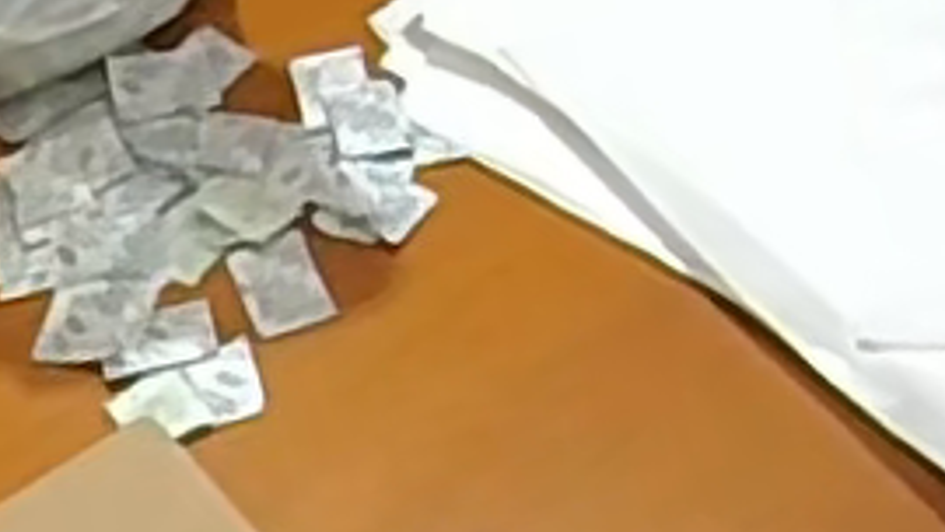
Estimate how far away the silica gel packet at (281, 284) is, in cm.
72.9
